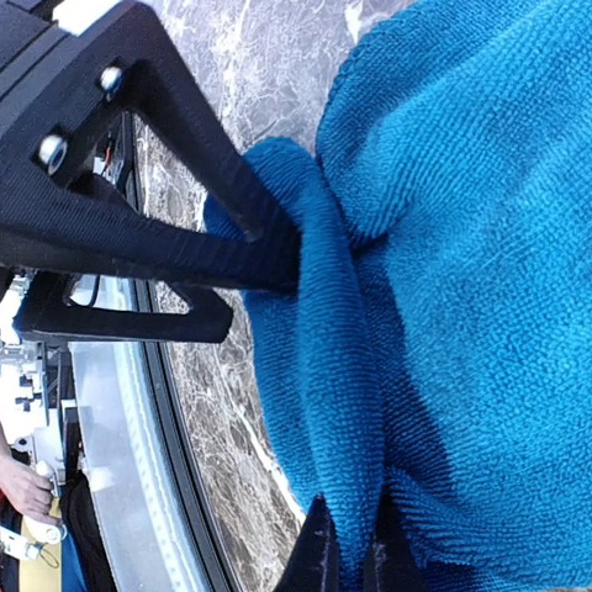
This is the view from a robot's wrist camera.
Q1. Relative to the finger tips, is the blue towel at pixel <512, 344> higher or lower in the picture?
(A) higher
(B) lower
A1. (A)

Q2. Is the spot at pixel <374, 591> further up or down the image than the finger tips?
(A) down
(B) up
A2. (A)

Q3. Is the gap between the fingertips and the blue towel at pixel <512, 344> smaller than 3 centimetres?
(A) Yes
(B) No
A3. (B)

